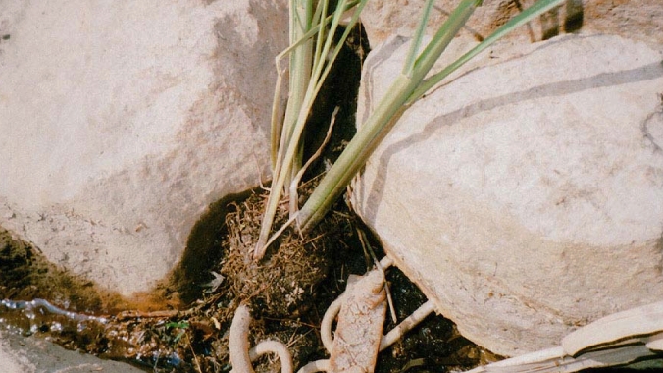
camera range gap pixel <134, 254> over pixel <520, 158> (centimeters): 13
the dried plant debris depth estimate (centimeters): 52
measured depth of pixel <65, 132> (centimeters): 51
range the dried plant debris at <280, 263> to pixel <520, 158> (centimeters): 24
pixel <135, 43> camera depth (centimeters): 52
